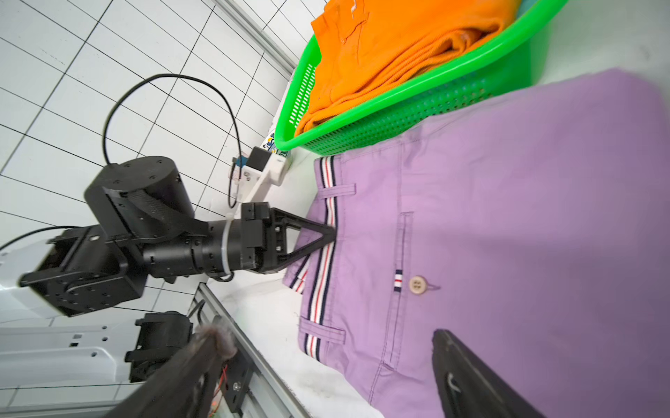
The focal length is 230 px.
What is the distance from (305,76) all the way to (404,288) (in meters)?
0.397

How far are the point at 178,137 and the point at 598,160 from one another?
79.0 cm

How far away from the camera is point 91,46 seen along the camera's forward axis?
53.0cm

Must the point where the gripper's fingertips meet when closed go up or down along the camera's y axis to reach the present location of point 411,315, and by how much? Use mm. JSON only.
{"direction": "down", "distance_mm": 34}

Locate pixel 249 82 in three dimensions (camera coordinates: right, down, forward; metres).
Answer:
(-0.258, -0.386, 0.761)

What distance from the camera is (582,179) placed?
5.90 inches

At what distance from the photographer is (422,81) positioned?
7.83 inches

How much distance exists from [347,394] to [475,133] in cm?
26.1

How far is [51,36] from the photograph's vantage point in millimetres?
491

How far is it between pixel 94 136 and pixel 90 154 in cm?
4.2

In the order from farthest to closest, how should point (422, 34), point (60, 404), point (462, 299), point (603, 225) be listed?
point (60, 404) > point (422, 34) > point (462, 299) > point (603, 225)

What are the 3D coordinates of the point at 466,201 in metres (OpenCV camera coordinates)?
(0.116, -0.006, 0.196)

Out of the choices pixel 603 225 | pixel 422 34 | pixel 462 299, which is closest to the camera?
pixel 603 225

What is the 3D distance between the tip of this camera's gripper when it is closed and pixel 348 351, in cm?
15.7

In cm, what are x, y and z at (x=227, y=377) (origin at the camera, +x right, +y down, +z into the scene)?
(-16.3, 25.3, 37.8)

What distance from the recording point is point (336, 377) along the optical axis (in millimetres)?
251

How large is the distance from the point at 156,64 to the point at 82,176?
12.21 inches

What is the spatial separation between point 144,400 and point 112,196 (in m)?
0.191

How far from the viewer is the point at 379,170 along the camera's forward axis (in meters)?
0.262

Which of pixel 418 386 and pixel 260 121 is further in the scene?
pixel 260 121

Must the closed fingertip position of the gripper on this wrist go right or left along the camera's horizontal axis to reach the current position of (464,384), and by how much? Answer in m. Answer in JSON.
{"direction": "right", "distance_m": 0.045}

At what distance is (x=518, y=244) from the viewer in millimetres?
164

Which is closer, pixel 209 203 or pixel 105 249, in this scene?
pixel 105 249

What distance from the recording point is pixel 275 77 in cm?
81.2

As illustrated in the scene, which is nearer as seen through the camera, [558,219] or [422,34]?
[558,219]

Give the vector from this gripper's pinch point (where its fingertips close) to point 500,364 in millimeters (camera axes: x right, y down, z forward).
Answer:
(115, 47, 63)

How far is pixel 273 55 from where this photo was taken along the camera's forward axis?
2.619ft
